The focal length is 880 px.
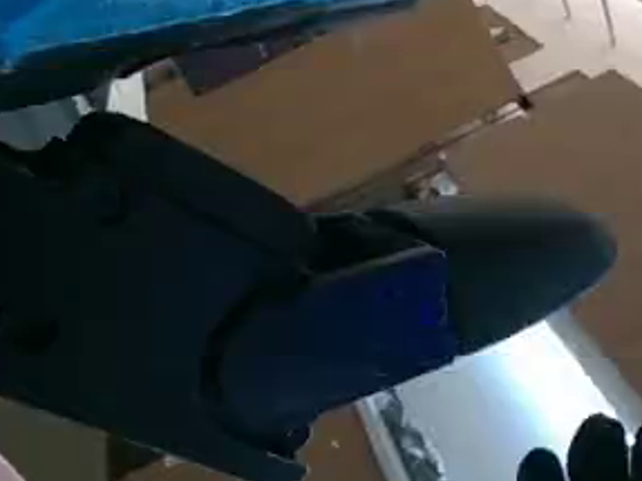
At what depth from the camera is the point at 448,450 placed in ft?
9.510

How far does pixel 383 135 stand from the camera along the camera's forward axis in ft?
12.355

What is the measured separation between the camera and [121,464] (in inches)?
131.71

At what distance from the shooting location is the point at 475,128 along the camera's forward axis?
12.306 ft

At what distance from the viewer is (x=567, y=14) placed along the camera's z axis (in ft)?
15.163

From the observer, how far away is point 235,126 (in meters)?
3.952

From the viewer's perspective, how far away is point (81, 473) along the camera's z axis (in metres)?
3.209

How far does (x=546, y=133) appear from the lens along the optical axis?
11.487ft

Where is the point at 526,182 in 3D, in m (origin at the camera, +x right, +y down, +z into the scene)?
(0.791, -0.222, 3.310)

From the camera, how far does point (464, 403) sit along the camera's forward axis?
3.025m
